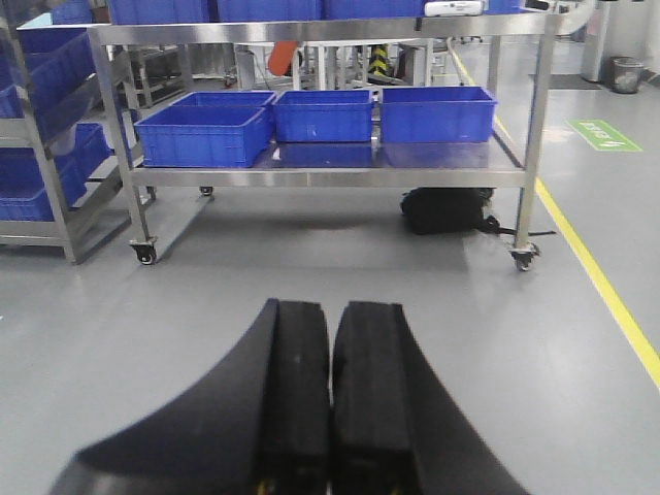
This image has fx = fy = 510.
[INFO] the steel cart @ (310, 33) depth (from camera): 159.8 cm
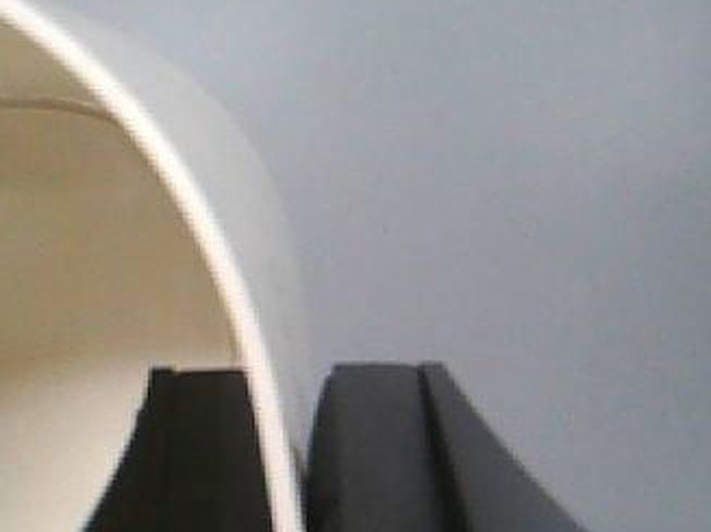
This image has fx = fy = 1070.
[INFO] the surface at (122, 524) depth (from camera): 8.9 cm
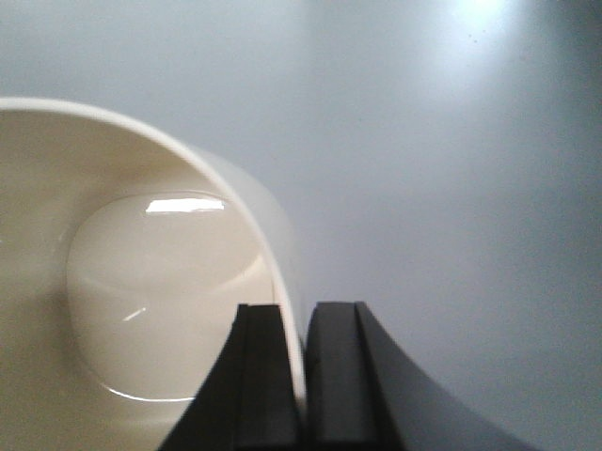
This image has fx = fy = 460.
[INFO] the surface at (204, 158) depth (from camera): 79.4 cm
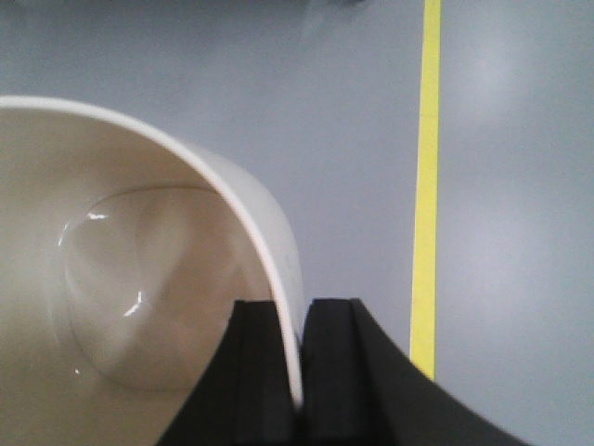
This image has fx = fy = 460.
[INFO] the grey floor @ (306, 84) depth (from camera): 154.1 cm
